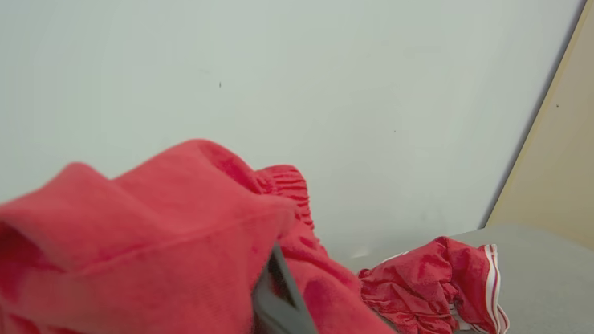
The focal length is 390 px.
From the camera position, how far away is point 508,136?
62.44 inches

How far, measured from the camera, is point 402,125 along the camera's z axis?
1.086 meters

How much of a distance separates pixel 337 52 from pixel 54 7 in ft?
1.734

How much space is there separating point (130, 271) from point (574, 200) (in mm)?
1650

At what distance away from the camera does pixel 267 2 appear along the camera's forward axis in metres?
0.690

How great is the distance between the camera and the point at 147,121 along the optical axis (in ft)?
1.981

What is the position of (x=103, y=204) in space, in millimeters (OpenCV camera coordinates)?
(-36, 7, 68)

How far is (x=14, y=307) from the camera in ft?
0.207

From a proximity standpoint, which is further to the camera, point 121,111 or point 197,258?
point 121,111

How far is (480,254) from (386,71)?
21.21 inches

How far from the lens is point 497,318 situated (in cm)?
51.4

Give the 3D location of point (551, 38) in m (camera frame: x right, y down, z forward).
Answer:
(0.860, -0.429, 1.511)

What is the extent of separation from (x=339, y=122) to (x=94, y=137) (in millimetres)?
538

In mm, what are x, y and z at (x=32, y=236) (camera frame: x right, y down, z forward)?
(-44, 11, 59)

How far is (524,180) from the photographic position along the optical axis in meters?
1.498

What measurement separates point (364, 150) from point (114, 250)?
0.976 meters

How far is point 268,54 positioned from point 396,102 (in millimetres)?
427

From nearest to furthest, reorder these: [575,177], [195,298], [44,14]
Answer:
1. [195,298]
2. [44,14]
3. [575,177]

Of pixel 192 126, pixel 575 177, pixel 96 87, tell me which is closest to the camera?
pixel 96 87

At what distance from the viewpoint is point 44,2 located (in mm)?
464

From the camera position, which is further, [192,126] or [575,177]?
[575,177]

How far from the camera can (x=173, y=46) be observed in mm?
599

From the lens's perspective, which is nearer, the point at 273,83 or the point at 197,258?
the point at 197,258
